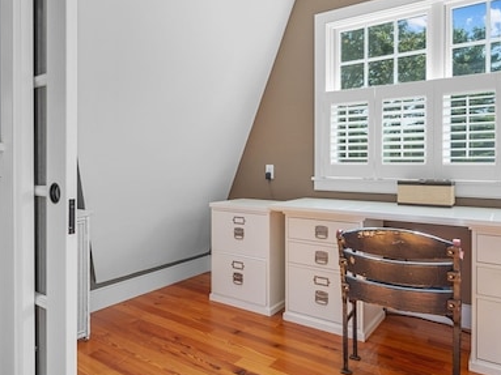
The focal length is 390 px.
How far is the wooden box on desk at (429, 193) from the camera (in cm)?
250.4
